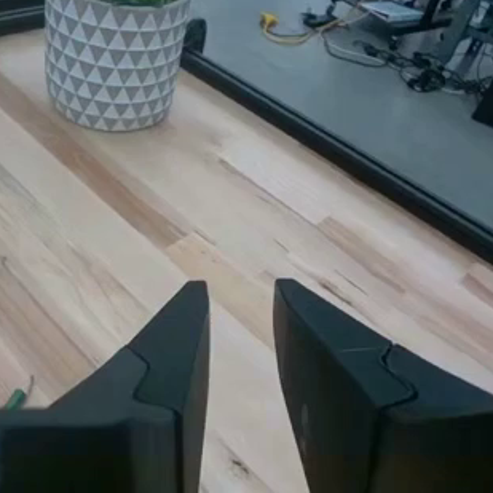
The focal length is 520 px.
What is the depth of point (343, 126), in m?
2.38
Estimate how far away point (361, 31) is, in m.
3.37
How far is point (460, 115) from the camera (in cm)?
267.2
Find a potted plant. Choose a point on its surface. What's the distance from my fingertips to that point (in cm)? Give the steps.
Where the fingertips would meet: pixel (241, 295), depth: about 10.9 cm
Potted plant: pixel (117, 0), depth: about 44.3 cm
Ahead = object depth - fingertip depth = 44.3 - 10.9 = 33.4 cm
Right of the fingertips: about -7.4 cm
Down from the fingertips: about -19.6 cm
Distance = sqrt(ahead^2 + right^2 + down^2) = sqrt(33.4^2 + (-7.4)^2 + (-19.6)^2) = 39.4 cm
